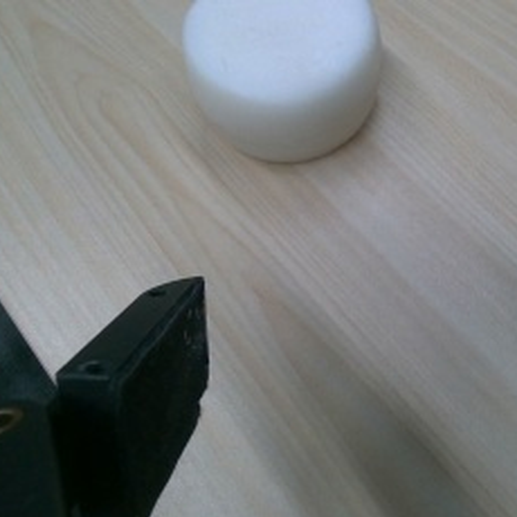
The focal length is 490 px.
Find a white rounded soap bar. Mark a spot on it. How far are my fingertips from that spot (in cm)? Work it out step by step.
Where the fingertips would meet: pixel (372, 298), depth ≈ 11.2 cm
White rounded soap bar: pixel (284, 55), depth ≈ 14.8 cm
Forward = object depth − fingertip depth = 14.8 − 11.2 = 3.6 cm
Right of the fingertips ≈ -2.4 cm
Down from the fingertips ≈ -7.2 cm
Total distance = √(forward² + right² + down²) = √(3.6² + (-2.4)² + (-7.2)²) = 8.4 cm
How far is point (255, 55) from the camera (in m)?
0.15
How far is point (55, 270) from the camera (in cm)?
16.7
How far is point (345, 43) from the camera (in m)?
0.15
